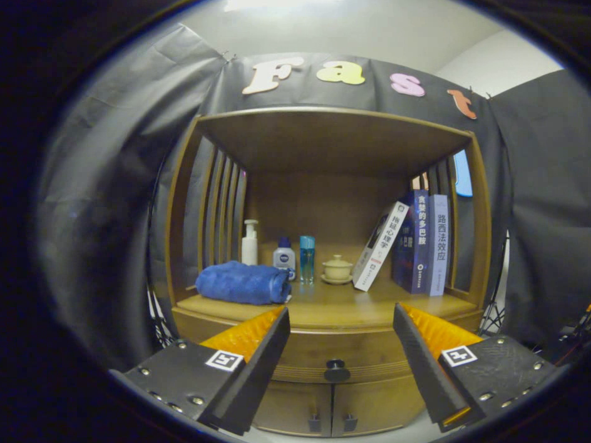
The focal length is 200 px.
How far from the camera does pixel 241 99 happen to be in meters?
0.741

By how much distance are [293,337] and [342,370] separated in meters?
0.089

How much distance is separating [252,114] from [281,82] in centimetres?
67.4

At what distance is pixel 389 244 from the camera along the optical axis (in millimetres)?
420

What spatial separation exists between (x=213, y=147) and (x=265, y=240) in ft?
1.141

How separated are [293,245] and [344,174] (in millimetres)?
299

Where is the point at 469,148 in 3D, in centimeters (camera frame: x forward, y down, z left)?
(27.0, -17.7, -32.9)

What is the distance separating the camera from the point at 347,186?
0.623 m

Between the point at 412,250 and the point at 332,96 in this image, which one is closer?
the point at 412,250

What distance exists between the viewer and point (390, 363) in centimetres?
21.3

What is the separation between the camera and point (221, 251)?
0.467 metres

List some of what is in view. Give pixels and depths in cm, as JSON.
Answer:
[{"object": "drawer", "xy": [338, 355], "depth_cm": 22.7}, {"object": "table", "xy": [338, 310], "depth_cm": 31.3}]

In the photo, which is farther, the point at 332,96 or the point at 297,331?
the point at 332,96

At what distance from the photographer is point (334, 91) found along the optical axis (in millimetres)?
710

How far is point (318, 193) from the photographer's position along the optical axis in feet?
2.065

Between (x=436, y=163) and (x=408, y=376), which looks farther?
(x=436, y=163)

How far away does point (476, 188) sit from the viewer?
261mm

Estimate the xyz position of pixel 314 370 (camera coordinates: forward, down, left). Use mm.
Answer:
(226, 253, -11)
